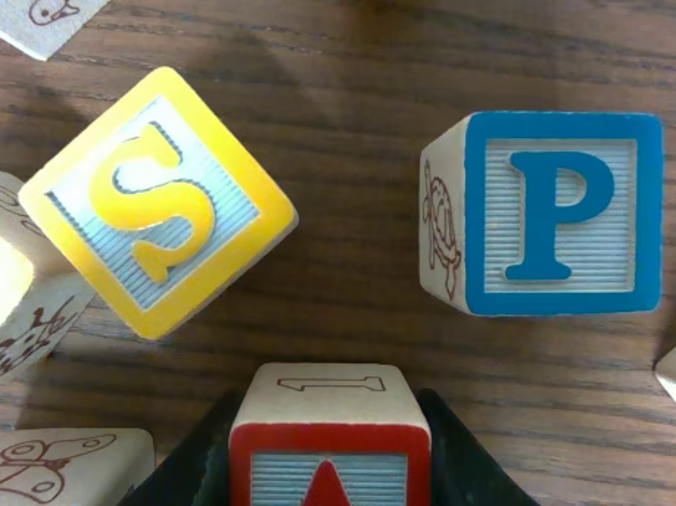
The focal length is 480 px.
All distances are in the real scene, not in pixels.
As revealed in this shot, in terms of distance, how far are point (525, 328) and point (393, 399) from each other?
0.039 m

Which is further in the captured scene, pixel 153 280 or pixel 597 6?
pixel 597 6

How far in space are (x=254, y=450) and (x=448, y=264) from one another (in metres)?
0.042

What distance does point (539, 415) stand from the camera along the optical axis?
0.103m

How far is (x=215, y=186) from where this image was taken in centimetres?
6.8

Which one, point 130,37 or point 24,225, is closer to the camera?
point 24,225

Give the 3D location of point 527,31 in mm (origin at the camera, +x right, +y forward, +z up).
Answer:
(39, 100, 46)

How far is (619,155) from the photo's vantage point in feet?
0.232

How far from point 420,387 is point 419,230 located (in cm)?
3.3

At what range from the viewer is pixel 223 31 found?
0.097 m

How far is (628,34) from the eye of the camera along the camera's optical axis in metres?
0.101

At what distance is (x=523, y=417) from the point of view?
103mm

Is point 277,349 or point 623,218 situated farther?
point 277,349

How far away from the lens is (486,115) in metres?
0.070

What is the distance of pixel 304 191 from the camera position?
0.324 feet

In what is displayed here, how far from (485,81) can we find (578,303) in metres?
0.052

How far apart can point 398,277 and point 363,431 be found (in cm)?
3.9

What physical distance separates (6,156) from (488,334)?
10.7cm

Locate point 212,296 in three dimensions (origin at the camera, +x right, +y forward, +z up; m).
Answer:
(-0.019, 0.073, -0.007)

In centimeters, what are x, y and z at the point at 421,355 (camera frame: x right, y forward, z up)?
(1.8, 10.1, -2.2)

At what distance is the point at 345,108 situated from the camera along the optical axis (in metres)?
0.099
